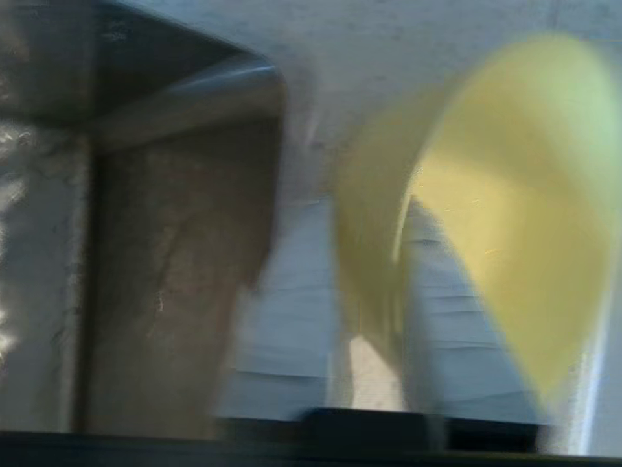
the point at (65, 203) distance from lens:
0.29 m.
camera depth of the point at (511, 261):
0.18 m.
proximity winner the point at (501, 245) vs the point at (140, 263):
The point at (501, 245).
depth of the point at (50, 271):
0.29 m.
